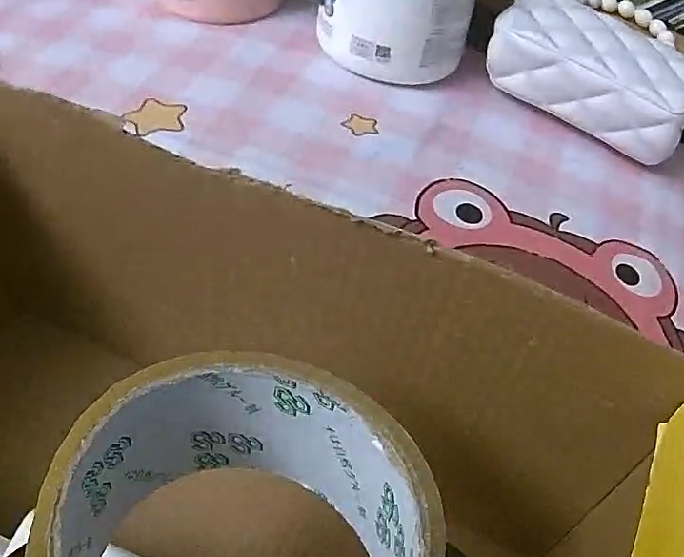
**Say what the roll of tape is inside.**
The roll of tape is inside an open cardboard box.

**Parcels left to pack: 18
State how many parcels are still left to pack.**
18 parcels

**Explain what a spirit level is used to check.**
A spirit level is used to check whether a surface is perfectly horizontal or vertical.

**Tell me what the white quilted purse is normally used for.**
Carrying small personal items

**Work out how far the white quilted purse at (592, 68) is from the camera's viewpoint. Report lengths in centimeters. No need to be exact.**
39 cm

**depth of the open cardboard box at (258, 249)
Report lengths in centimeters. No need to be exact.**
19 cm

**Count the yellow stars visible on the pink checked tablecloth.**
Two stars

